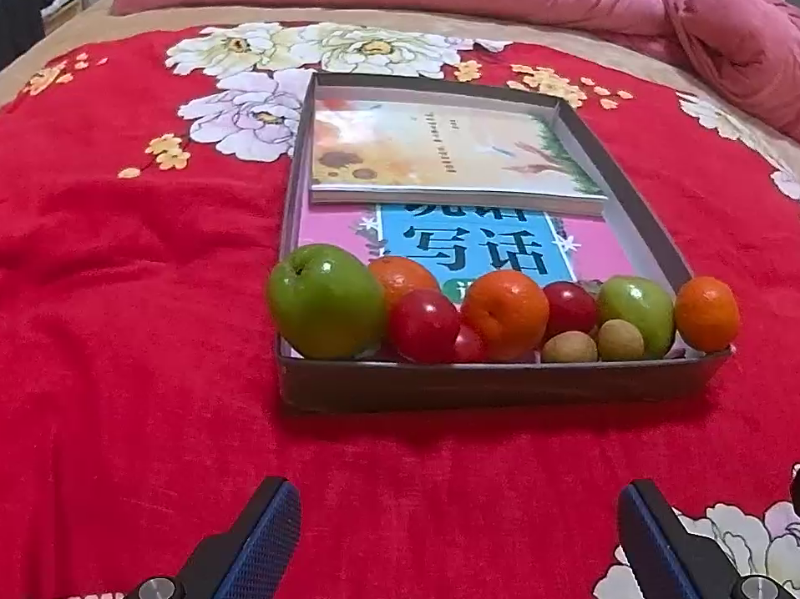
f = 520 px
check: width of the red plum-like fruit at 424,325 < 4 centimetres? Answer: Yes.
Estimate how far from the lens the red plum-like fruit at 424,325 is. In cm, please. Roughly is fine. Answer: Approx. 19 centimetres.
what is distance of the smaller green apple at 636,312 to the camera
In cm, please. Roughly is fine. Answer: Approx. 24 centimetres.
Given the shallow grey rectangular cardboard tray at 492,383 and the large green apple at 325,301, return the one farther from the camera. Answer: The shallow grey rectangular cardboard tray.
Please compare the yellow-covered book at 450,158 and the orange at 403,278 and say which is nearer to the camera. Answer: The orange.
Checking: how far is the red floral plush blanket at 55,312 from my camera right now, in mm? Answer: Approx. 212 millimetres.
